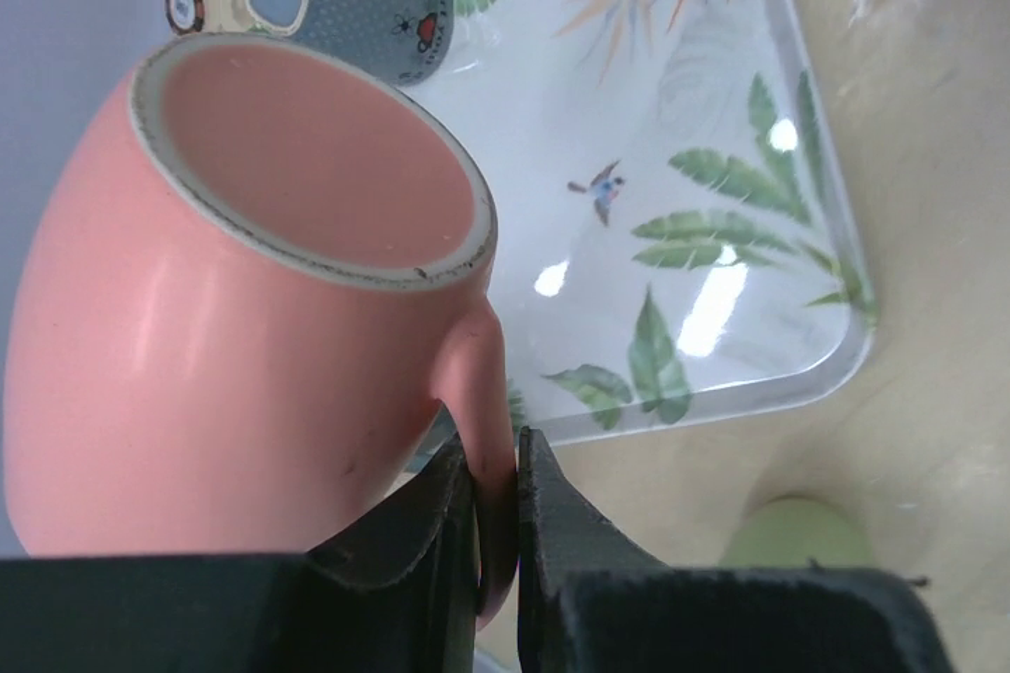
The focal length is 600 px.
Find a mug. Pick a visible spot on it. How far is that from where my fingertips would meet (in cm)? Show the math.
Where the fingertips would meet: pixel (501, 440), depth ≈ 14.8 cm
Mug: pixel (258, 325), depth ≈ 7.4 cm
Forward = object depth − fingertip depth = 7.4 − 14.8 = -7.4 cm
Right of the fingertips ≈ -2.6 cm
Down from the fingertips ≈ -2.6 cm
Straight-line distance = √(forward² + right² + down²) = √((-7.4)² + (-2.6)² + (-2.6)²) = 8.3 cm
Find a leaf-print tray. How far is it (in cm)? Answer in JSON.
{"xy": [683, 300], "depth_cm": 31.6}
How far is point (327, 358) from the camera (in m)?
0.081
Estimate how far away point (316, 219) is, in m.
0.078
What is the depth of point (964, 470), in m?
0.283
